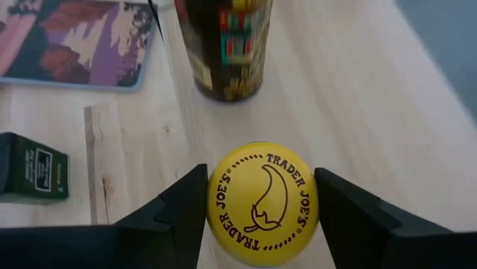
The yellow lid sits 10 cm from the camera.
